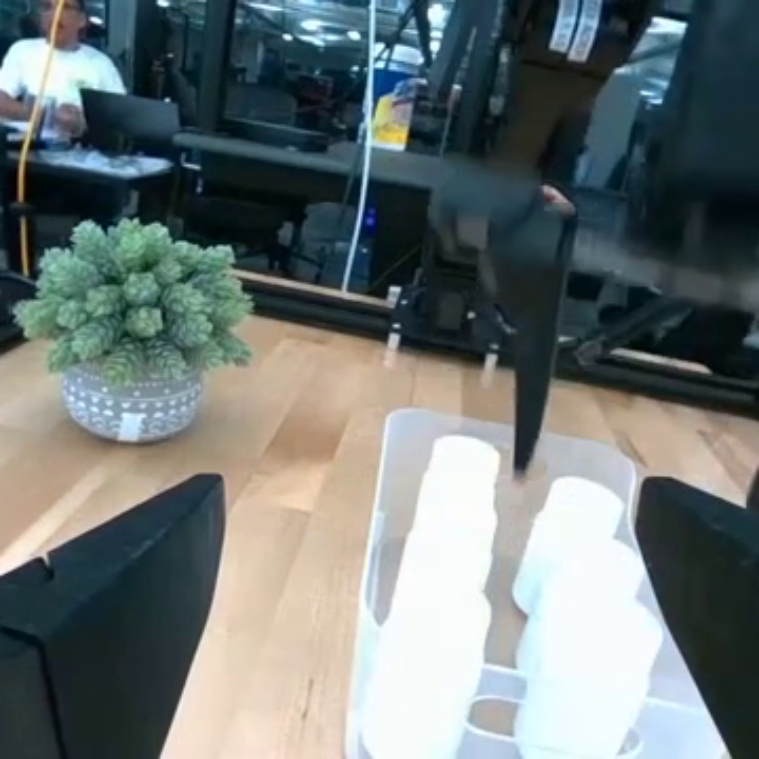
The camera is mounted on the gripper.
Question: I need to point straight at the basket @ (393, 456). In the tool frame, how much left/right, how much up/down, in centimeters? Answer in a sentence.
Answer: To center the basket @ (393, 456) on the tool axis, the gripper moves 1.5 cm to the right and 12.0 cm down.

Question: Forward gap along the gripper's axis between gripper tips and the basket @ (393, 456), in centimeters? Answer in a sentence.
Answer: Only counting the approach direction, the basket @ (393, 456) is forward of the fingertip plane by 26.6 cm.

